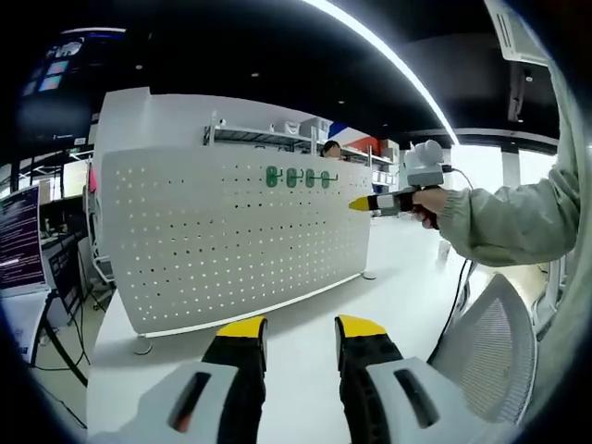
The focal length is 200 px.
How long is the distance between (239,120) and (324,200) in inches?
111.24

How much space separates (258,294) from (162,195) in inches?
11.59

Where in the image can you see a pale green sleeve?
(509, 223)

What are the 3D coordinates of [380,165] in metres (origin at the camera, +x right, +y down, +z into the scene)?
(1.953, -1.452, 4.245)

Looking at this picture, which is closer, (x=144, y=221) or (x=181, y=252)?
(x=144, y=221)

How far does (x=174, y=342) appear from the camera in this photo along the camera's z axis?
286 millimetres

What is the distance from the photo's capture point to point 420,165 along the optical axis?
0.26 metres

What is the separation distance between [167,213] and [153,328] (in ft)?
0.81

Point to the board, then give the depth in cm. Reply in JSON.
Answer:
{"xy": [231, 241], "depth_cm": 37.0}

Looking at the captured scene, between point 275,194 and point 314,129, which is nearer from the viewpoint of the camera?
point 275,194

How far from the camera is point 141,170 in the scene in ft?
0.81

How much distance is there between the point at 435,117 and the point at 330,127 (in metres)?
2.58

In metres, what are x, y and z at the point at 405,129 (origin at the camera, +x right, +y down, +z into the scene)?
(2.791, -2.508, 4.128)

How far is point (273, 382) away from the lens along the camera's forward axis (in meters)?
0.24

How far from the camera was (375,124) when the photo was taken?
12.968ft

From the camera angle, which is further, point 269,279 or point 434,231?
point 434,231

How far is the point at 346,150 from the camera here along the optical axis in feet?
11.19

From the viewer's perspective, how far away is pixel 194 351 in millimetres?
279

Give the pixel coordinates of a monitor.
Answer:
(20, 236)

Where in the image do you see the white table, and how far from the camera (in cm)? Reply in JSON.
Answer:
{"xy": [305, 342], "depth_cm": 33.7}

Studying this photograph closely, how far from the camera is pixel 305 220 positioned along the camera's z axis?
471mm
